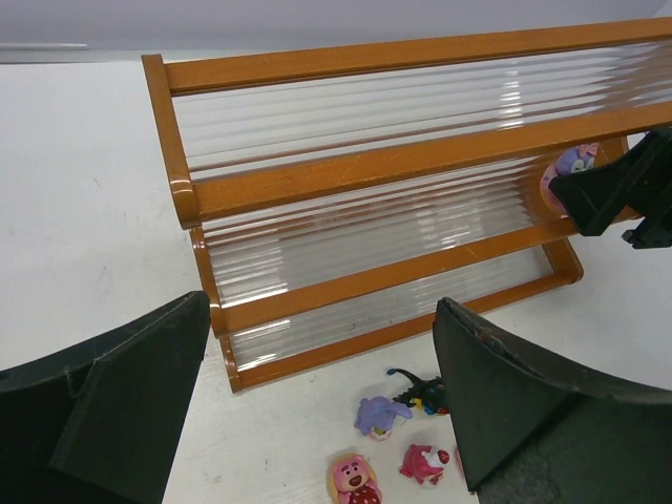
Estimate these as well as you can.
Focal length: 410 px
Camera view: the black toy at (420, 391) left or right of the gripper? right
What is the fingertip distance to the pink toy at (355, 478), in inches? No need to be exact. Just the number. 14
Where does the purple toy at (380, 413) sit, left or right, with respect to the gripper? right
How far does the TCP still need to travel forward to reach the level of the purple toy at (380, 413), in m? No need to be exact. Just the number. 0.06
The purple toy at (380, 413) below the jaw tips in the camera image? yes
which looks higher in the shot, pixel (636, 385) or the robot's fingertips the robot's fingertips
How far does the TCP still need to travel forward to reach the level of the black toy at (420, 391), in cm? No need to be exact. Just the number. 10
